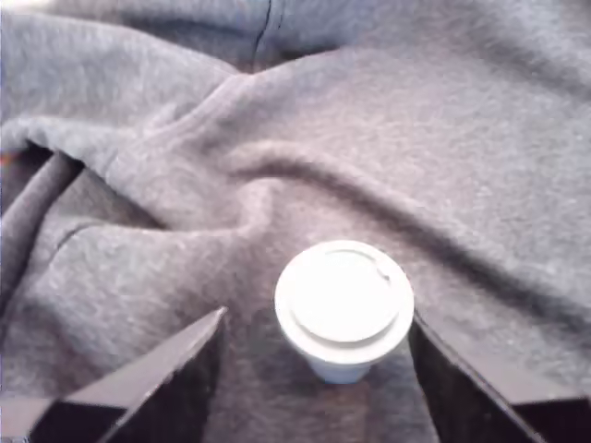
Depth-wise, which is further back, pixel column 503, row 41 or pixel column 172, row 131? pixel column 503, row 41
How far back from the lens is pixel column 515, row 410? 0.075 meters
Report the depth value at pixel column 570, row 160. 0.183 meters
